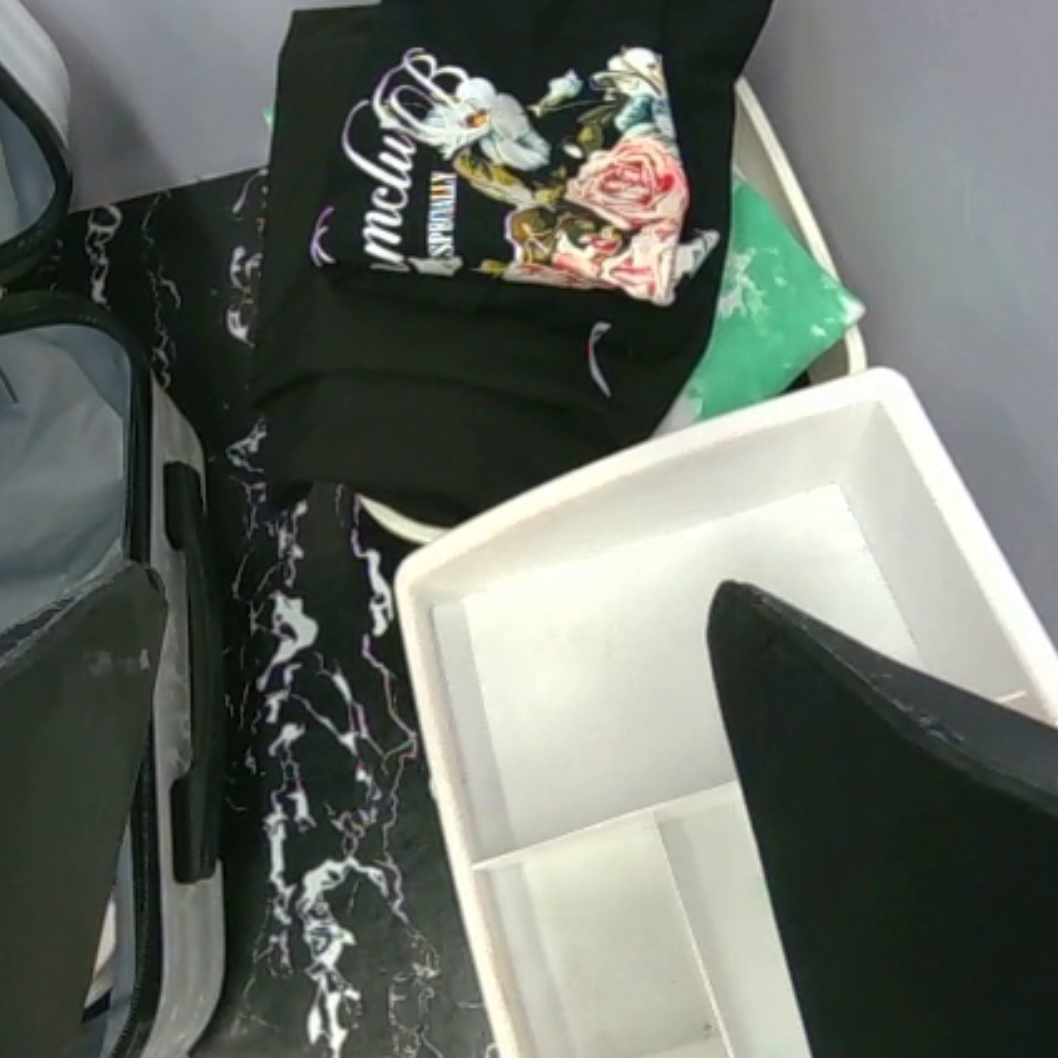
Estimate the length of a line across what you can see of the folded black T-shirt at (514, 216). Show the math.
Real span ≈ 24.7 cm
Edge pixels: (271, 176), (728, 252)
Span in the image = √((728 − 271)² + (252 − 176)²) = 463 px
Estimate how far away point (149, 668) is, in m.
0.146
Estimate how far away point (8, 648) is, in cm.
11.5
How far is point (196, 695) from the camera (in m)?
0.479
